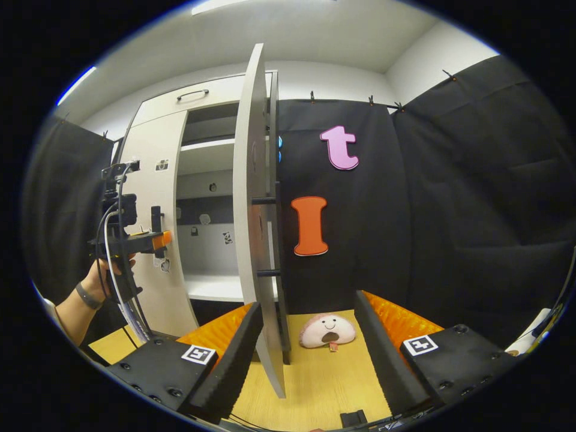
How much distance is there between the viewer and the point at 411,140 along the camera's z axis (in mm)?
848

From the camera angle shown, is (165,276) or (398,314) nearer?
(398,314)

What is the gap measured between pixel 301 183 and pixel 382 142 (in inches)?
21.11

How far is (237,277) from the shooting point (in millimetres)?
656

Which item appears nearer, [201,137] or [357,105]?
[201,137]

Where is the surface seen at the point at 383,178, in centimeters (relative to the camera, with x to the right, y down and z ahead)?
(49.3, -22.5, 89.4)

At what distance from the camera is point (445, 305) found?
586 mm

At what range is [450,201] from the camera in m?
0.642

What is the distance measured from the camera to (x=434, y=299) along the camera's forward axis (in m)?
0.660

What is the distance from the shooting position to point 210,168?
2.330 feet

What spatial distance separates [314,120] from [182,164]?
73.6cm

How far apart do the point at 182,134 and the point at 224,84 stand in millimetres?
242

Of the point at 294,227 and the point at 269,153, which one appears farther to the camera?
the point at 294,227

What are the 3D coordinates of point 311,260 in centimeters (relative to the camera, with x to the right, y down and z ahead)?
(11.4, 24.4, 91.1)

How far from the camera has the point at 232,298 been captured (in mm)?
452

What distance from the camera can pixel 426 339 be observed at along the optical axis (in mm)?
54

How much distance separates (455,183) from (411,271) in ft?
1.855
